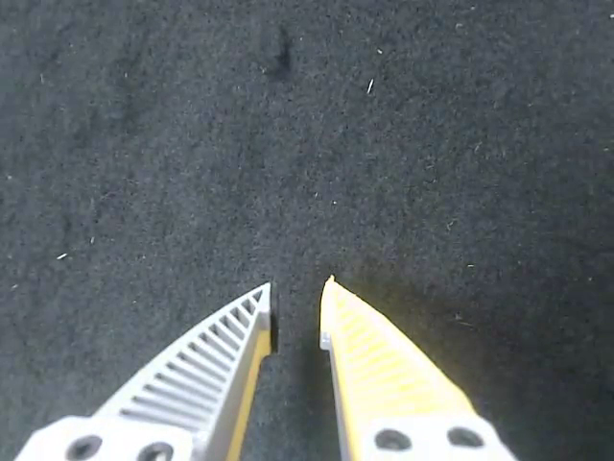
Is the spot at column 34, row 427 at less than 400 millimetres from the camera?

Yep

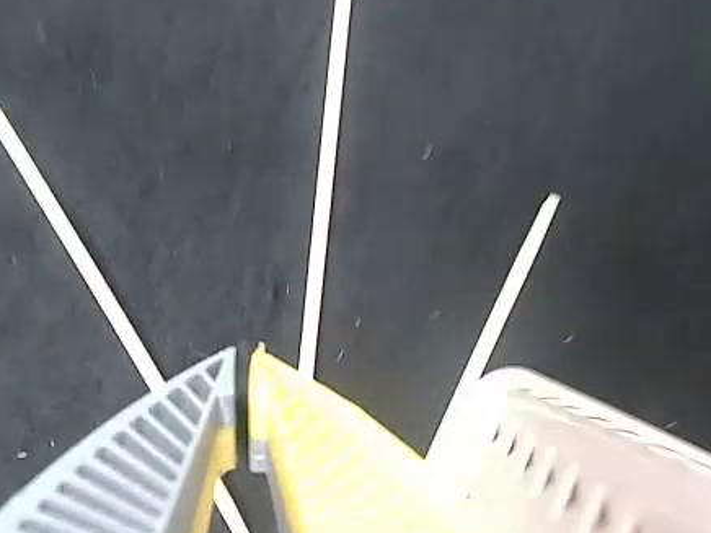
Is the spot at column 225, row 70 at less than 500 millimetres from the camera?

Yep

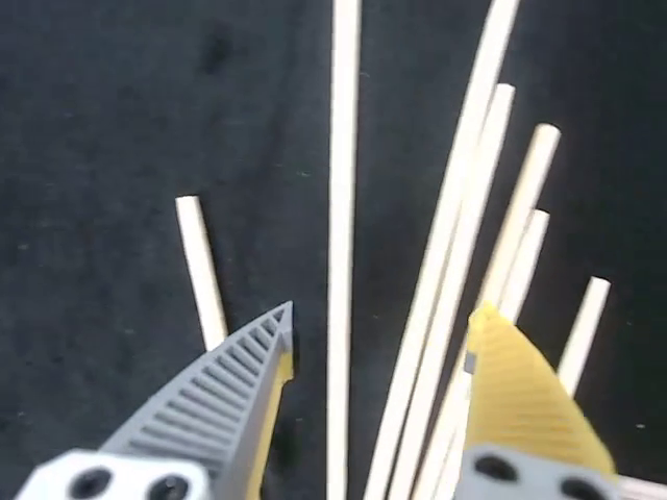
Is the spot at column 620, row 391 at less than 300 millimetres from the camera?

Yep

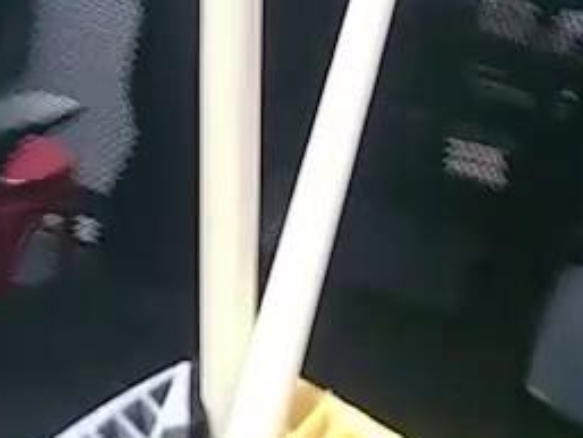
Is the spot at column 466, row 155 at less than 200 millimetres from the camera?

Nope

